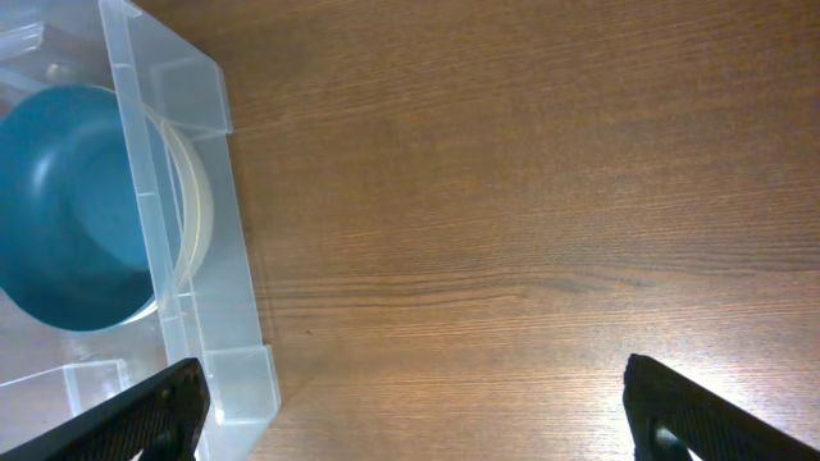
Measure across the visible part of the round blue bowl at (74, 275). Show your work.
True span ~ 20.3 cm
Edges: (40, 92), (84, 329)
Span in pixels = sqrt((84 - 40)**2 + (329 - 92)**2) = 241 px
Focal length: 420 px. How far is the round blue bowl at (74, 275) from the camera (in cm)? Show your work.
Depth = focal length * true span / span in pixels = 420 * 20.3 / 241 = 35.4 cm
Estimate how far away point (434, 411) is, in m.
0.374
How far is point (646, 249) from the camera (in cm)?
33.2
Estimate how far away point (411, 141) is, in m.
0.361
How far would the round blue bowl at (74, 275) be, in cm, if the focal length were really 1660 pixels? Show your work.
Depth = focal length * true span / span in pixels = 1660 * 20.3 / 241 = 139.8 cm
